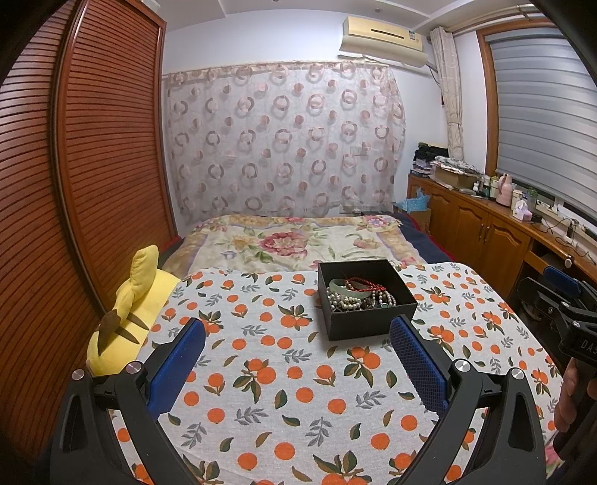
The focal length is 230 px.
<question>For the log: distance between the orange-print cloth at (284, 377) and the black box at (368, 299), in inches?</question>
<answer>7.8</answer>
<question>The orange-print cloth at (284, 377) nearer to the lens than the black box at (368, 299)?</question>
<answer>Yes.</answer>
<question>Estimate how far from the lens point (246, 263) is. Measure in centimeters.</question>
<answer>106.0</answer>
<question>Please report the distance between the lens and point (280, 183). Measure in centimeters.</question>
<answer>211.6</answer>
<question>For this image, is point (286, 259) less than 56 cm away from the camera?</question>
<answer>No.</answer>
